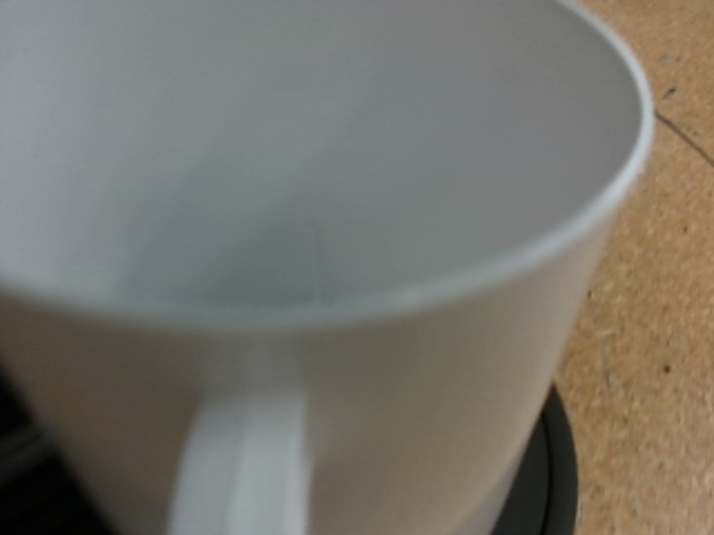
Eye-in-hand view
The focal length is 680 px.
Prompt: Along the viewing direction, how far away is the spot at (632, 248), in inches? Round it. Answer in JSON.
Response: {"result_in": 9}

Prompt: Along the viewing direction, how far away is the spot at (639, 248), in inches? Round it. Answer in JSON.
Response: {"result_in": 9}

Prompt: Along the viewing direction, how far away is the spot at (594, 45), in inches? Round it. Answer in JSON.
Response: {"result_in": 3}

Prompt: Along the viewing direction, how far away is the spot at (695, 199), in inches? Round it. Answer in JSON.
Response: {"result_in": 9}

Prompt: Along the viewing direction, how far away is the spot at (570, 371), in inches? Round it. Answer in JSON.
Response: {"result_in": 7}

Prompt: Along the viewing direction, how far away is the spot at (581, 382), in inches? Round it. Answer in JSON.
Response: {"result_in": 7}

